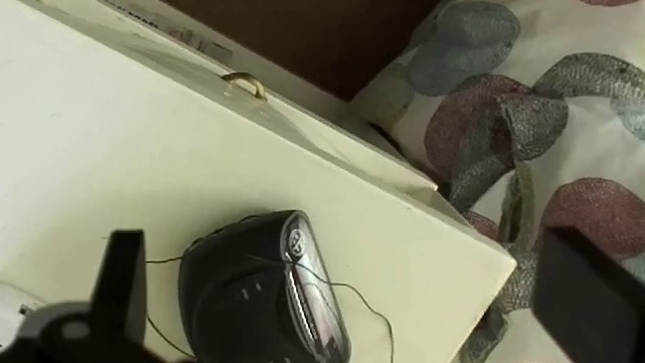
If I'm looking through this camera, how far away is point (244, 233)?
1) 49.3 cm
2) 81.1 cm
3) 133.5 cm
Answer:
1)
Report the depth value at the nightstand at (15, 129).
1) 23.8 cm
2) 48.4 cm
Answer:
2)
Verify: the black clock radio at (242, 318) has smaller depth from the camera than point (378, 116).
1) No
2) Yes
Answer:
2)
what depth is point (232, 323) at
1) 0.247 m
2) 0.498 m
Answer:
2)
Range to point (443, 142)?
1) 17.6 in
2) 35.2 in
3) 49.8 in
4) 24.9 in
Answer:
2)
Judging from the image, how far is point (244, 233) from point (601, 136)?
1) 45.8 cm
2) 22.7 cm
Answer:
1)
